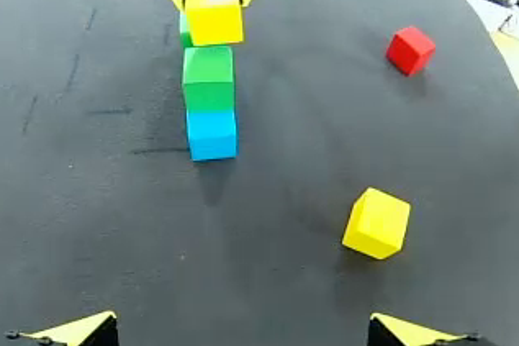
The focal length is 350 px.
Prompt: the blue cube seen at (210,128), width
(Unit: cm) Format: JSON
Response: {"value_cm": 3.0}

Prompt: Is the blue cube seen at (210,128) or the red cube seen at (410,53) the nearer one? Format: JSON
Response: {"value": "blue cube"}

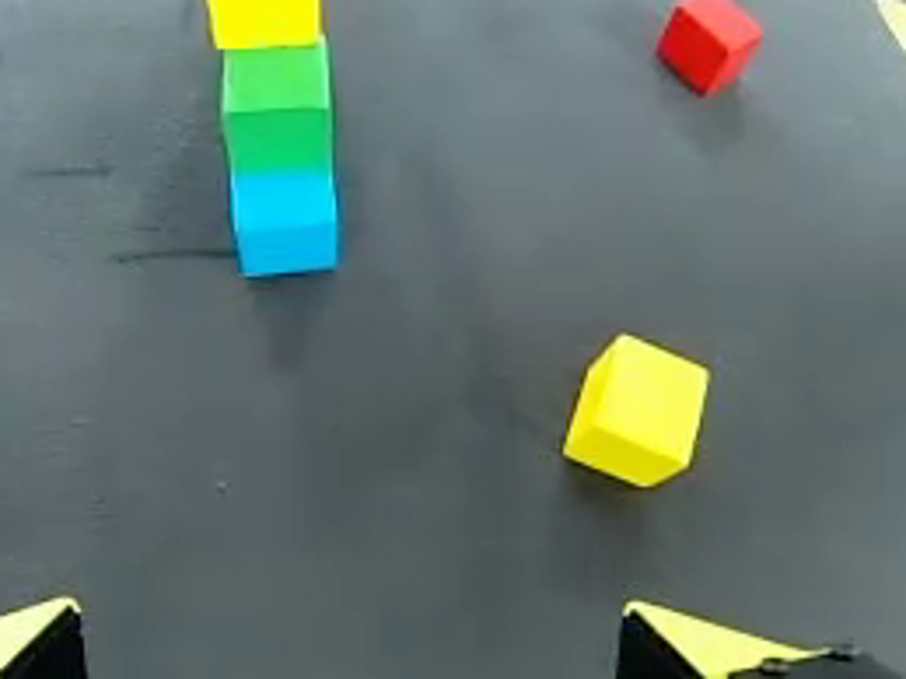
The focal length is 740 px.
Prompt: the green cube seen at (271,85), width
(Unit: cm) Format: JSON
Response: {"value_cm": 2.9}

Prompt: Is the green cube seen at (271,85) or the red cube seen at (708,47) the nearer one? Format: JSON
Response: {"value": "green cube"}

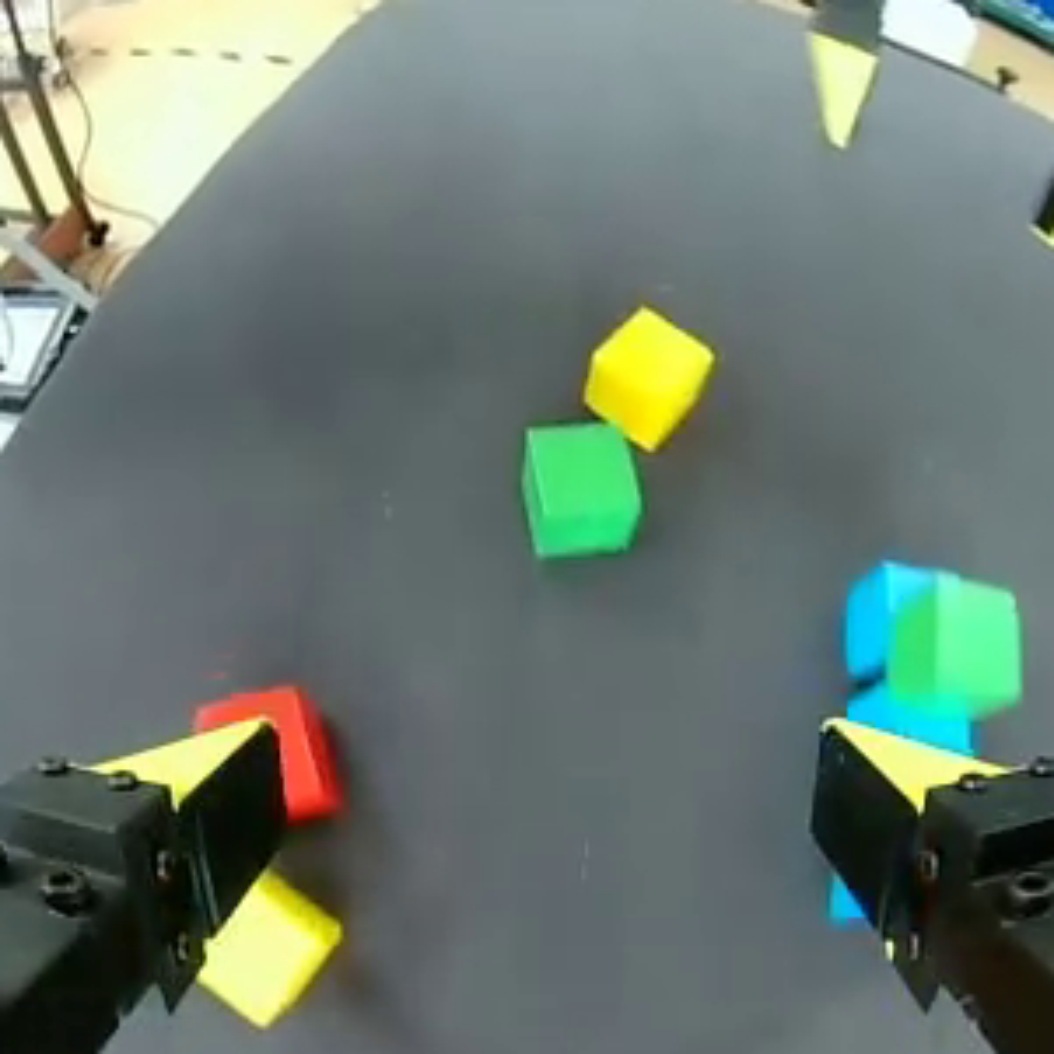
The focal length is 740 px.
Prompt: Is the yellow cube seen at (649,365) or the red cube seen at (309,761) the nearer one? Format: JSON
Response: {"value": "red cube"}

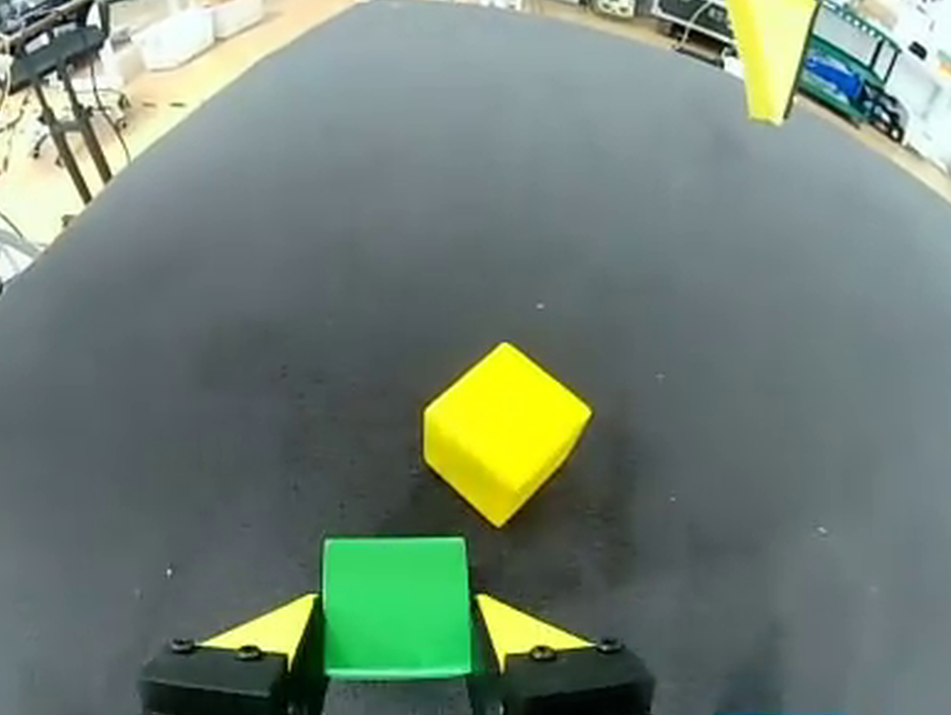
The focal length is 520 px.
Prompt: Is the yellow cube seen at (506,425) or the green cube seen at (395,592) the nearer one? Format: JSON
Response: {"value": "green cube"}

